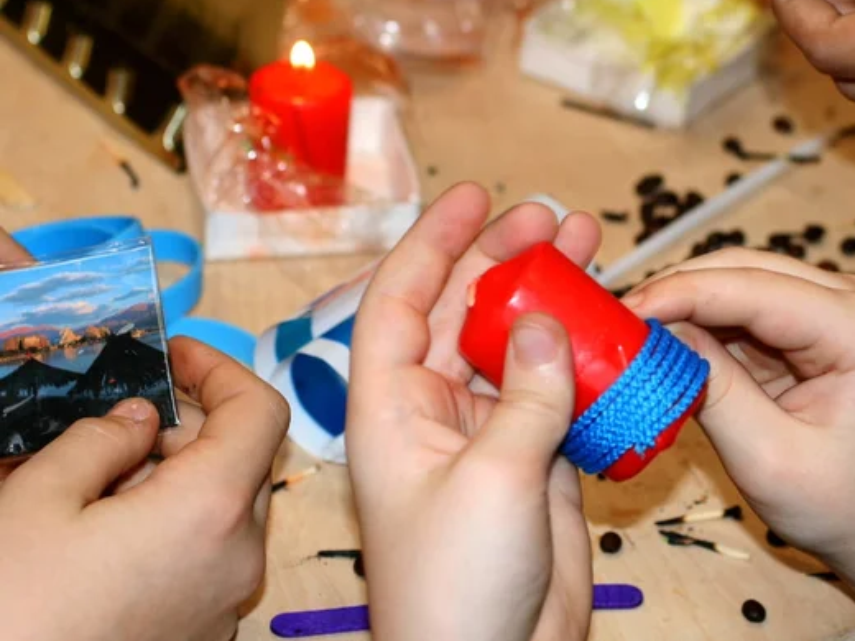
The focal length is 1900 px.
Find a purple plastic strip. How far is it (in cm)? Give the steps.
Location: (360, 615)
Edge pixels: (272, 628), (643, 595)
Span in the image = sqrt((643 - 272)^2 + (628 - 595)^2) = 372 px
Actual span ≈ 11.3 cm
Depth = focal length * actual span / span in the image = 1900 * 11.3 / 372 = 57.7 cm
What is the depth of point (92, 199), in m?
0.724
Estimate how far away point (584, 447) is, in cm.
53.1
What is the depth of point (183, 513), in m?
0.520
